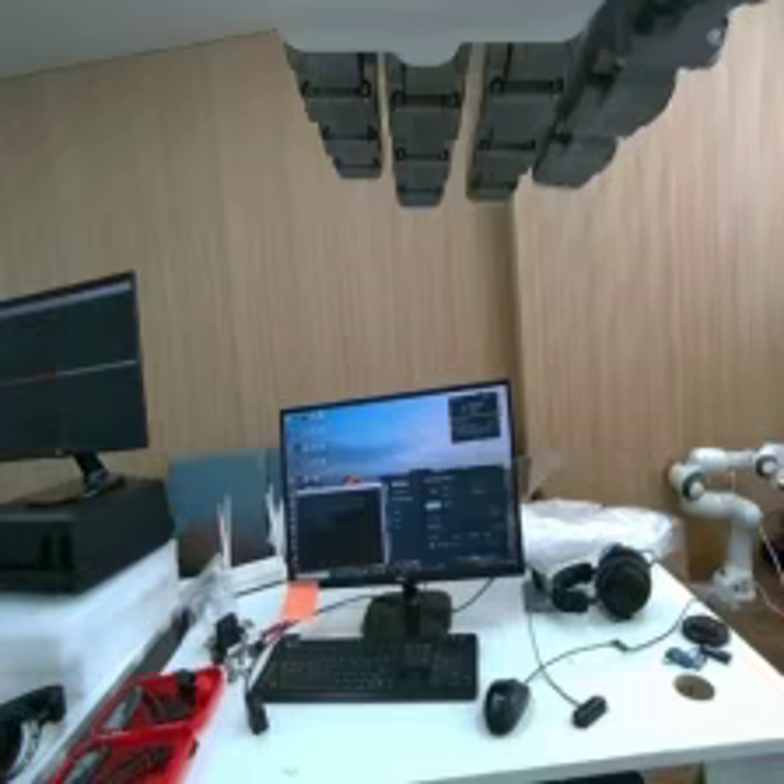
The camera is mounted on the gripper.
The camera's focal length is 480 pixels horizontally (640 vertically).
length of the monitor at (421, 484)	542 mm
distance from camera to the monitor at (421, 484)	1085 mm
